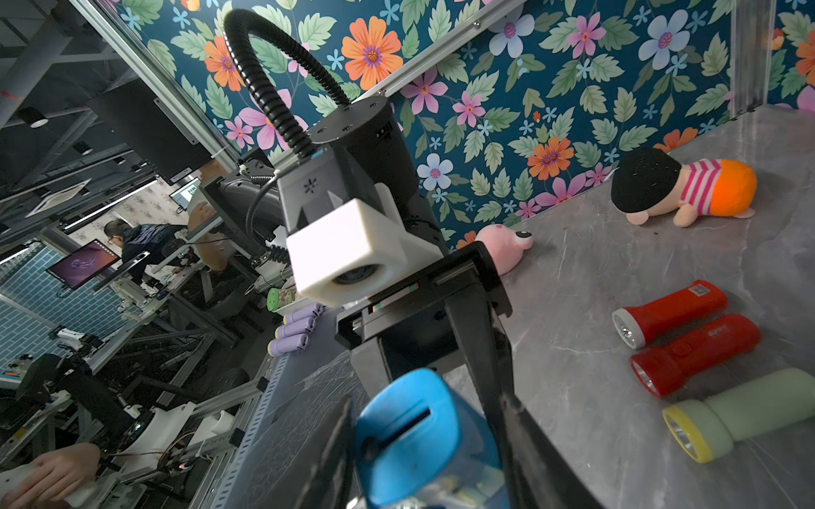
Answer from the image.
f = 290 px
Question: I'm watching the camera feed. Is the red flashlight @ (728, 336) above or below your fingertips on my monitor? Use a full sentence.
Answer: In the picture, the red flashlight @ (728, 336) is above the fingertips.

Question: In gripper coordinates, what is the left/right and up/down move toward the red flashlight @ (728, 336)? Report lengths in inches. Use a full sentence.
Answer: To center the red flashlight @ (728, 336) on the tool axis, the gripper moves 12.8 inches right and 5.0 inches down.

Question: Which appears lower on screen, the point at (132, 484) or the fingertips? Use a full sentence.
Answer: The point at (132, 484) is lower in the image.

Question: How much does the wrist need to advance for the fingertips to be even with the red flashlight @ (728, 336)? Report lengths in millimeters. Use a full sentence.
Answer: The fingertips would come level with the red flashlight @ (728, 336) after a forward move of 172 millimeters.

